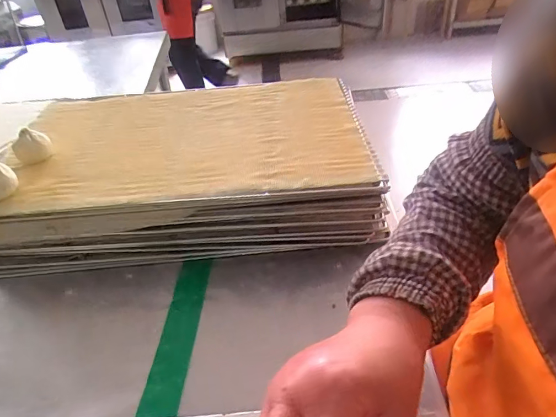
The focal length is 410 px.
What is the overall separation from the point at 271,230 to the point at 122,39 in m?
1.368

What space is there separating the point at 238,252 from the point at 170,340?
0.509 feet

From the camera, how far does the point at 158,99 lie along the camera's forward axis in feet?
2.662

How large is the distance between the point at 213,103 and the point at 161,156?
0.206 m

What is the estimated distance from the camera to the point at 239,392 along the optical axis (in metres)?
0.422

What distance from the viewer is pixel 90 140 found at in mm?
706

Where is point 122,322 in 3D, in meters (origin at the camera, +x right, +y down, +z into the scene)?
(-0.198, 0.145, 0.519)

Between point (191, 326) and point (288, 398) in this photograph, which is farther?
point (191, 326)

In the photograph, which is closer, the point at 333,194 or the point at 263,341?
the point at 263,341

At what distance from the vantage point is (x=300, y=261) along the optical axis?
0.586 metres

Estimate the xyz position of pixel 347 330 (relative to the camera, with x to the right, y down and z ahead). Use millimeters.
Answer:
(46, 81, 270)

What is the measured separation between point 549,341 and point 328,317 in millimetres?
310

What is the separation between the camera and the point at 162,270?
0.591 m

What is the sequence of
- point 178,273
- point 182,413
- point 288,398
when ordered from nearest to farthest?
1. point 288,398
2. point 182,413
3. point 178,273

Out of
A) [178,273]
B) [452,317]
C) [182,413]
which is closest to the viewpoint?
[452,317]

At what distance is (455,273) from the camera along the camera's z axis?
0.290 meters

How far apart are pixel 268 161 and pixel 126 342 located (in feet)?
1.002

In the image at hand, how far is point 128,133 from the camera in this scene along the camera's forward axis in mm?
714

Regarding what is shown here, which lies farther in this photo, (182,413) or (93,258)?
(93,258)

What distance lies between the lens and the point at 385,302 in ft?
0.904

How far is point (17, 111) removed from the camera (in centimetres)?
105.3

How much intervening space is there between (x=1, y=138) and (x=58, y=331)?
2.044 feet

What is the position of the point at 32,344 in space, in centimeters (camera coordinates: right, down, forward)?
(-30.1, 16.6, 49.8)
